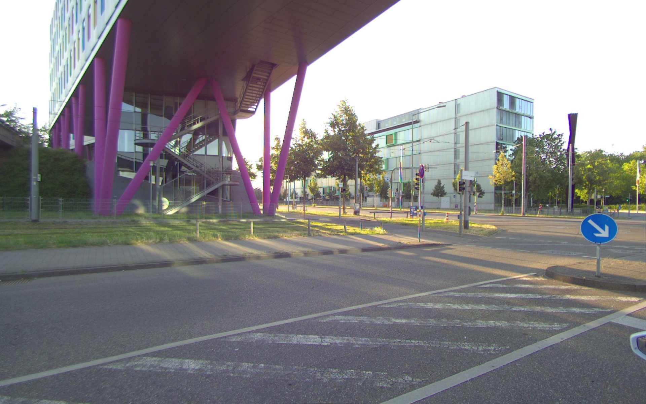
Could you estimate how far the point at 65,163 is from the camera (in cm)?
3057

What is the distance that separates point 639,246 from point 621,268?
7168 mm

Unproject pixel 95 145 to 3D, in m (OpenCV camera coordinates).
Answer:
(-17.73, -4.37, 25.55)

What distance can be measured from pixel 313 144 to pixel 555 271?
42920 mm

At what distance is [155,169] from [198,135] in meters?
8.39

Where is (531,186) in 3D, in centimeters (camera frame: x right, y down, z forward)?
(3843, -328, 6179)

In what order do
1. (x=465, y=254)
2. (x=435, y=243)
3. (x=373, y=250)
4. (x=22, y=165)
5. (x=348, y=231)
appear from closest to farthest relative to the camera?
1. (x=465, y=254)
2. (x=373, y=250)
3. (x=435, y=243)
4. (x=348, y=231)
5. (x=22, y=165)

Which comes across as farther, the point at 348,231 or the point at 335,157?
the point at 335,157

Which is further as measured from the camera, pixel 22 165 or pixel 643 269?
pixel 22 165

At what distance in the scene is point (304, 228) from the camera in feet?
59.8

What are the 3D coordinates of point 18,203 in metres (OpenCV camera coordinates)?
(-23.69, -0.06, 25.55)

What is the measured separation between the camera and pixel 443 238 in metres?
15.6

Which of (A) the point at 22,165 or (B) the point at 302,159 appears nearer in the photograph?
(A) the point at 22,165

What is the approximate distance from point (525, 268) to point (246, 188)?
2709cm

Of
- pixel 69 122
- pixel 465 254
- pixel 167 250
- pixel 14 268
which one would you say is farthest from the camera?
pixel 69 122

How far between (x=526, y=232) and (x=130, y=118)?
115 feet

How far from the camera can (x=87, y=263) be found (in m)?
7.61

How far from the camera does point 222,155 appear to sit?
117 ft

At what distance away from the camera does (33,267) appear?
7.11 meters

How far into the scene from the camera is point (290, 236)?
13653mm

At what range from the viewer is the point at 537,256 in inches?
395

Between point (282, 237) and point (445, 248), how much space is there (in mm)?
6278

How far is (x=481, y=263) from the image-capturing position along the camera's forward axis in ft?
29.1
